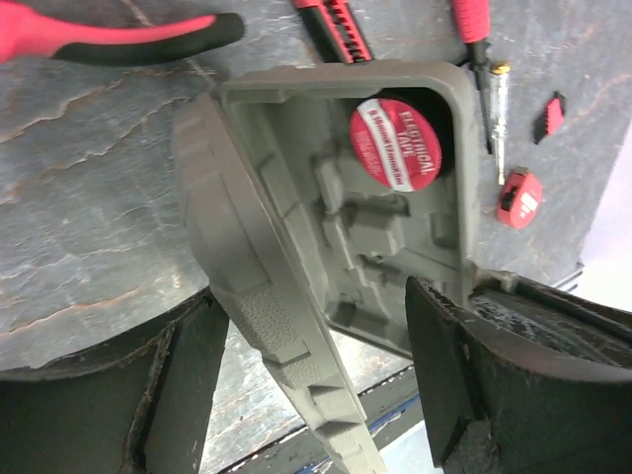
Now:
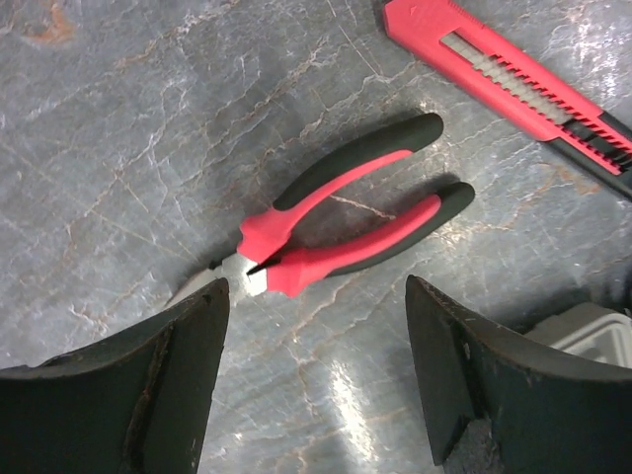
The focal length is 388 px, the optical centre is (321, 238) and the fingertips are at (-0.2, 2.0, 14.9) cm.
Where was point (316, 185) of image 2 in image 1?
out of view
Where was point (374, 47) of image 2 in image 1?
out of view
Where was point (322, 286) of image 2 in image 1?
[48, 88]
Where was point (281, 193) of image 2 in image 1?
out of view
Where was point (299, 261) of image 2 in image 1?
[20, 5]
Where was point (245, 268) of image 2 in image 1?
out of view
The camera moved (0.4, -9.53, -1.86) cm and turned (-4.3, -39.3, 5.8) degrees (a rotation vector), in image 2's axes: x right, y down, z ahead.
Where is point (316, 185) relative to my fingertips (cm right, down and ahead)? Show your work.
Match in image 1: out of view, so can't triangulate
Depth ≈ 16.8 cm
Right of the camera = (x - centre x) × depth / focal length = (316 - 321) × 16.8 / 388 = -0.2 cm
Down from the camera = (y - centre y) × depth / focal length = (185 - 238) × 16.8 / 388 = -2.3 cm
Offset = (right, down, depth) - fingertips = (-0.2, -2.3, 16.8) - (-0.2, 2.0, 14.9) = (0.0, -4.3, 1.9) cm
If I closed now, would that point be between the fingertips? no
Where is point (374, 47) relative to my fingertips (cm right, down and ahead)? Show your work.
Match in image 1: out of view, so can't triangulate
Depth ≈ 16.4 cm
Right of the camera = (x - centre x) × depth / focal length = (374 - 321) × 16.4 / 388 = 2.2 cm
Down from the camera = (y - centre y) × depth / focal length = (47 - 238) × 16.4 / 388 = -8.1 cm
Offset = (right, down, depth) - fingertips = (2.2, -8.1, 16.4) - (-0.2, 2.0, 14.9) = (2.4, -10.1, 1.5) cm
If I closed now, would that point be between the fingertips? no
